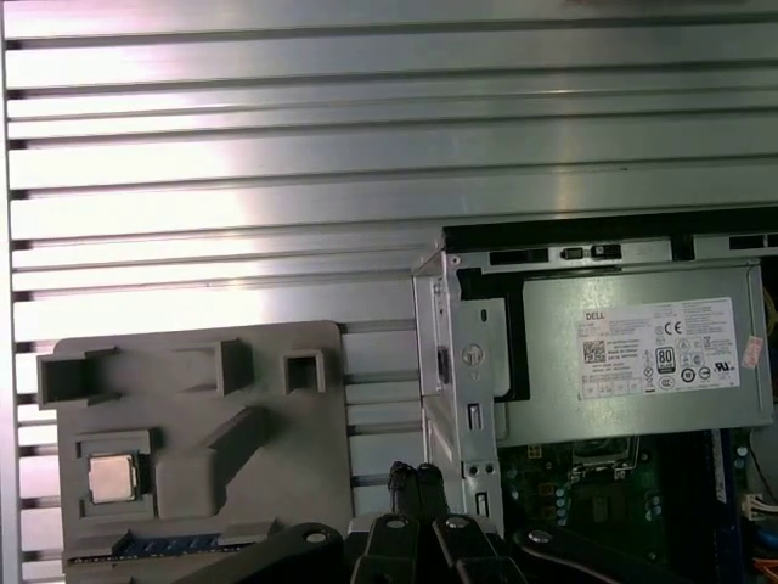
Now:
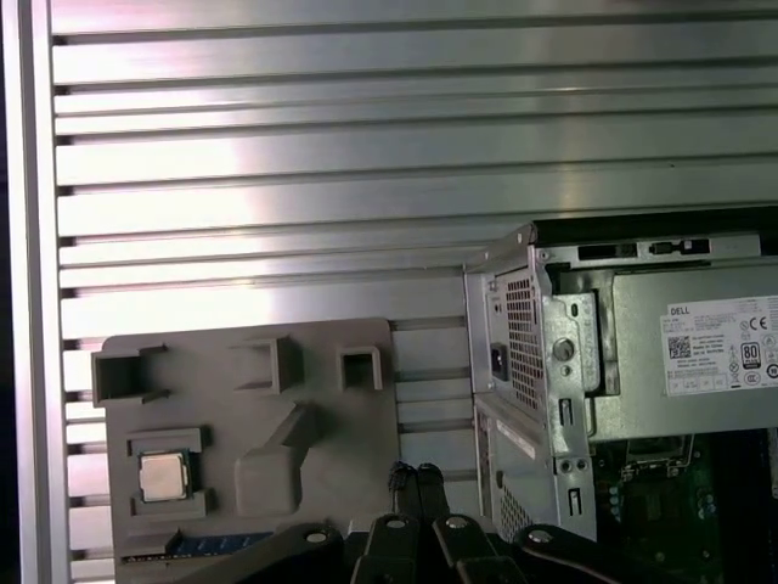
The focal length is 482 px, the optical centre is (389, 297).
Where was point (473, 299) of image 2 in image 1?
[422, 302]
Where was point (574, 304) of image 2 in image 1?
[483, 310]
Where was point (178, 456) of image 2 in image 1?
[127, 458]
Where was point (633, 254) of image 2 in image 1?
[545, 260]
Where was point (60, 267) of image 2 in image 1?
[13, 270]
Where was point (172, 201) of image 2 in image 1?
[125, 205]
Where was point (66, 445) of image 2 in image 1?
[18, 447]
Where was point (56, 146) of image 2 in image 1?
[9, 150]
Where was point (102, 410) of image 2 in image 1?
[54, 412]
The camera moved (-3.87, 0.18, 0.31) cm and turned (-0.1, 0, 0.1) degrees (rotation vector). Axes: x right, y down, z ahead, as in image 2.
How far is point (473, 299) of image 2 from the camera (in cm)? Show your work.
In image 1: (422, 302)
Lens distortion: small
With the camera's turn undone = (422, 302) rotated by (0.1, 0, -0.1) degrees = (422, 301)
Shift in x = 422 − 473 = -51 px
Pixels from centre = 422 − 389 = 33 px
Depth = (focal length × move right − pixels from centre × move ahead) ÷ shift = (482 × (-3.87) − 33 × 0.31) ÷ (-51) = (-1865.34 − 10.23) ÷ (-51) = -1875.57 ÷ (-51) = 36.8 cm
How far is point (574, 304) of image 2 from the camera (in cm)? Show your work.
In image 1: (483, 310)
Lens distortion: small
With the camera's turn undone = (483, 310) rotated by (0.1, 0, -0.1) degrees = (483, 309)
Shift in x = 483 − 574 = -91 px
Pixels from centre = 483 − 389 = 94 px
Depth = (focal length × move right − pixels from centre × move ahead) ÷ shift = (482 × (-3.87) − 94 × 0.31) ÷ (-91) = (-1865.34 − 29.14) ÷ (-91) = -1894.48 ÷ (-91) = 20.8 cm
